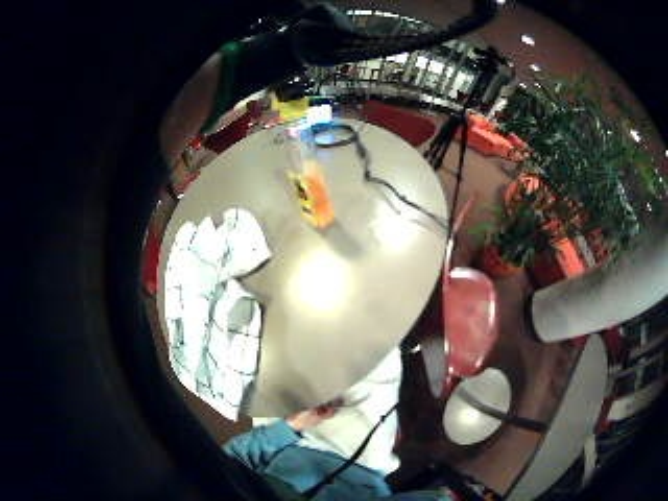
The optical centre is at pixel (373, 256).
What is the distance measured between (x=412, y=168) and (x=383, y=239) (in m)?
0.256

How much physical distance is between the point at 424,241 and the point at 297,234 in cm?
23.1

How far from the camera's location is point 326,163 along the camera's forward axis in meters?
0.374

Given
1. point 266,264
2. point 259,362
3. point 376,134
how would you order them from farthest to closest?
point 376,134 → point 266,264 → point 259,362

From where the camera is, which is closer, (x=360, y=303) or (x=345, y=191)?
(x=360, y=303)

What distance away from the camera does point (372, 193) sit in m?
0.327

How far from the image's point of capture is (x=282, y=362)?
0.174m

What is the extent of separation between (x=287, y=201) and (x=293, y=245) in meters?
0.119

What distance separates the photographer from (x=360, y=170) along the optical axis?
36.5cm

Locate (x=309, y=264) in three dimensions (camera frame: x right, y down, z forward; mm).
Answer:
(-103, 13, 245)

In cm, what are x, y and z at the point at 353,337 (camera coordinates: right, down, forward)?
(-2.7, 11.1, 20.1)

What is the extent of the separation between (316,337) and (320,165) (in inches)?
15.59

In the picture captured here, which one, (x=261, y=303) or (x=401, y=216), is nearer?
(x=261, y=303)

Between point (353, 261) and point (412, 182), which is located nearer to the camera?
point (353, 261)

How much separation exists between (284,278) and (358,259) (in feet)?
0.403

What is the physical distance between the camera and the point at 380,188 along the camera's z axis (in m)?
0.335

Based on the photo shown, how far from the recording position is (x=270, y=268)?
0.771ft

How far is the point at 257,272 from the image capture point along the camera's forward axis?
0.229 metres

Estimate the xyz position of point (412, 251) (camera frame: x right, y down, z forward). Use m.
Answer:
(0.066, -0.008, 0.267)

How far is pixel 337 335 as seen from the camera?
0.657 feet

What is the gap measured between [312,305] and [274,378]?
0.127m

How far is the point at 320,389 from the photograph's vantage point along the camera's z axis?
0.163 metres

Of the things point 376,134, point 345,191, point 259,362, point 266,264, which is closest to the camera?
point 259,362
